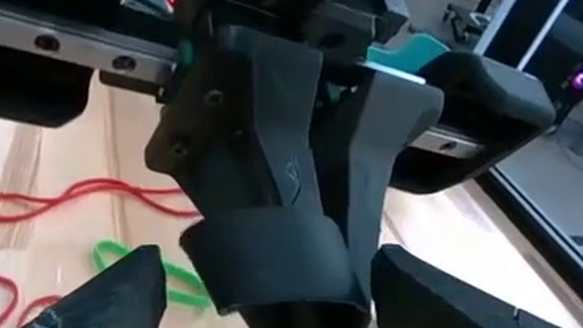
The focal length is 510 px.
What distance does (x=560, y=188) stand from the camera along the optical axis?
255.4 centimetres

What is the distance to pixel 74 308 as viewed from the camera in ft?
0.231

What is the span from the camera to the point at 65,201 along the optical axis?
315 millimetres

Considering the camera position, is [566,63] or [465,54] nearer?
[465,54]

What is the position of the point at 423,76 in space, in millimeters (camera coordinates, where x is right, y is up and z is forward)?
(45, 30, 185)

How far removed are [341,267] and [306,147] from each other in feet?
0.117

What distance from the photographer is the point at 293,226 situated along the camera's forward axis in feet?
0.336

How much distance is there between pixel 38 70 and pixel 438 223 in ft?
1.208

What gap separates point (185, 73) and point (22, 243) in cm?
20.4

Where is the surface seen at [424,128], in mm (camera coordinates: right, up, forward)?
(38, 10, 157)

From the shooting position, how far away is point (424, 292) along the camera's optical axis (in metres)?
0.086

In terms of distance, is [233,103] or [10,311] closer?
[233,103]

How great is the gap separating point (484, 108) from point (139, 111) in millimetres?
314

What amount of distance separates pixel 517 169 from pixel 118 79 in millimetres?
2663

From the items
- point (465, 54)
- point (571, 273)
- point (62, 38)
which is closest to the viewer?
point (62, 38)

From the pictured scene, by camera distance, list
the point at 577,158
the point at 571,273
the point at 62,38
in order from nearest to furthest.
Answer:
the point at 62,38, the point at 571,273, the point at 577,158

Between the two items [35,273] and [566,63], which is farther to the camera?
[566,63]

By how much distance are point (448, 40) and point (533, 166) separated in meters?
1.339

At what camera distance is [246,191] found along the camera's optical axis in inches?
5.08

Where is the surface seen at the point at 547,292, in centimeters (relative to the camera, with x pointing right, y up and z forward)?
(19.5, -9.9, 41.4)

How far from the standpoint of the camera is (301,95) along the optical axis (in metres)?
0.130

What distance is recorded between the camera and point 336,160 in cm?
14.1

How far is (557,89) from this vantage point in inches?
117.12
